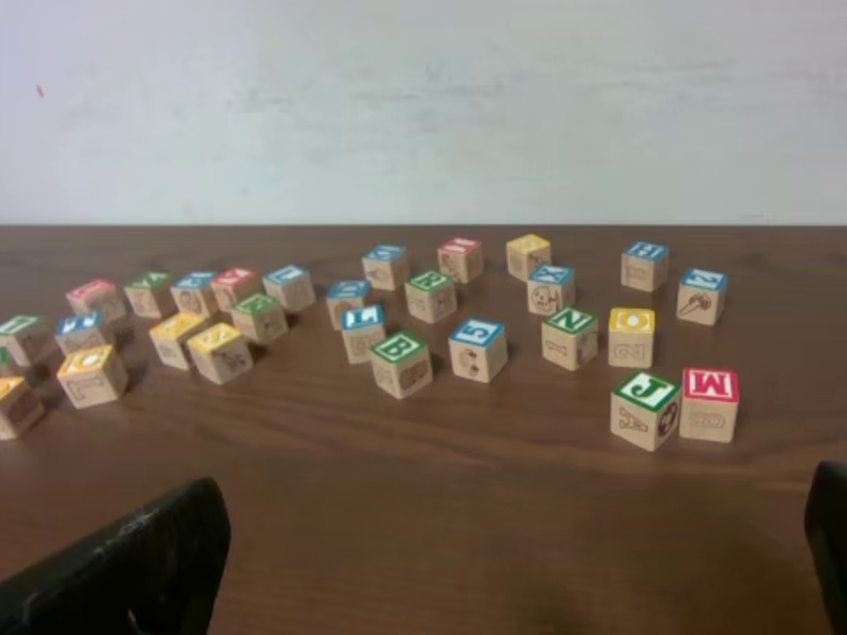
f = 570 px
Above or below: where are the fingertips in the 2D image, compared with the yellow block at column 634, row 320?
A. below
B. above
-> A. below
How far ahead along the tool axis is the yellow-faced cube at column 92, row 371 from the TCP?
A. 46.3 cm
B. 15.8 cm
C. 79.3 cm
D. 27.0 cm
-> D. 27.0 cm
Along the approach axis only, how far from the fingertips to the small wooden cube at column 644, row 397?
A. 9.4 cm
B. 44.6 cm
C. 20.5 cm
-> C. 20.5 cm
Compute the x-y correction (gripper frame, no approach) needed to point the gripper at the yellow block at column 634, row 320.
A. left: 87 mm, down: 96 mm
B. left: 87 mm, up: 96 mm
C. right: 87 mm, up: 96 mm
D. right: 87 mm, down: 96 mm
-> D. right: 87 mm, down: 96 mm
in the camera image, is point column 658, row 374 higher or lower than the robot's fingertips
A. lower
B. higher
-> B. higher
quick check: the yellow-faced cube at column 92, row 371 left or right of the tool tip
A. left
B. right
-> A. left
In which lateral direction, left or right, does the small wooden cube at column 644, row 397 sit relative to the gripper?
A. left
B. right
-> B. right
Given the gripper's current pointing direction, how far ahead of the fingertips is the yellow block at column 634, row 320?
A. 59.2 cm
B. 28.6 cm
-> B. 28.6 cm
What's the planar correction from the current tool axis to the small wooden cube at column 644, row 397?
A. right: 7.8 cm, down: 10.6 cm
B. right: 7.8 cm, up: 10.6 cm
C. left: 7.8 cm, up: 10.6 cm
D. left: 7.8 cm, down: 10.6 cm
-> A. right: 7.8 cm, down: 10.6 cm
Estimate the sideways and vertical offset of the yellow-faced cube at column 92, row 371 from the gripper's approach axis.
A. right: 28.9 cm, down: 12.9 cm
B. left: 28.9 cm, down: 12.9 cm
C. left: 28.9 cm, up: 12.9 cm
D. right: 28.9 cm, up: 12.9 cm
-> B. left: 28.9 cm, down: 12.9 cm
